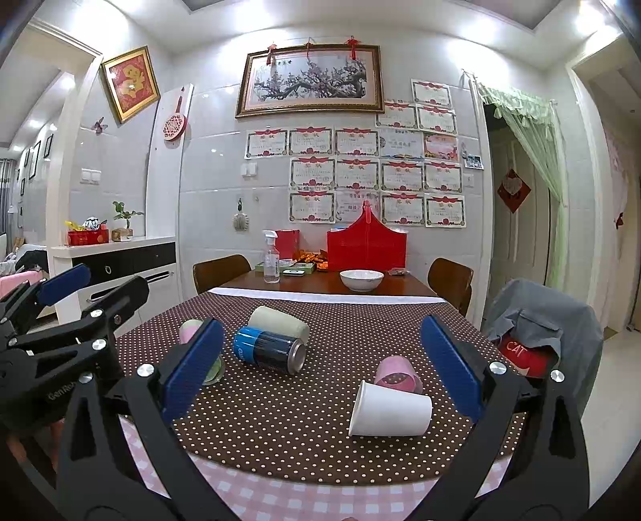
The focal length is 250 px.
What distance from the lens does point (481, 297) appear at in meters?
1.374

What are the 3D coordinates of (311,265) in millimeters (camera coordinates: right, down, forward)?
(-51, 90, 1264)

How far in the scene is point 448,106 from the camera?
1.276 m

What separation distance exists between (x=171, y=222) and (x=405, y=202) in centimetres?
156.5

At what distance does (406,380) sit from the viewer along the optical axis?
29.3 centimetres

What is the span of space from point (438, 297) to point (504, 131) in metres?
2.106

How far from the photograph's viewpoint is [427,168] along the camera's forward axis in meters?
1.343

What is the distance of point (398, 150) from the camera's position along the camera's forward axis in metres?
1.353

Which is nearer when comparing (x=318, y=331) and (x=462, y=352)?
(x=462, y=352)

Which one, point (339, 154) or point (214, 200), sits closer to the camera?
point (339, 154)

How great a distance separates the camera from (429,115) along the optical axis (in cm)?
130.0

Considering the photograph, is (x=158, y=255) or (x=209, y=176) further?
(x=209, y=176)

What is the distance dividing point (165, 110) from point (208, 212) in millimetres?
983

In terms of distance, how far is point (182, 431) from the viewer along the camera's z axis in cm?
20.4

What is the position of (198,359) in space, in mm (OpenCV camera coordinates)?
(-49, 44, 83)

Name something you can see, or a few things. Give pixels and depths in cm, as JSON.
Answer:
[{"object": "white paper cup", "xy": [391, 413], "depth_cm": 21.4}, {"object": "counter", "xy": [321, 449], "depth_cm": 21.1}]

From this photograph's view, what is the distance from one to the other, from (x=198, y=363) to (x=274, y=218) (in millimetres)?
1423

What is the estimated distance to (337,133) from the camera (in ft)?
4.526
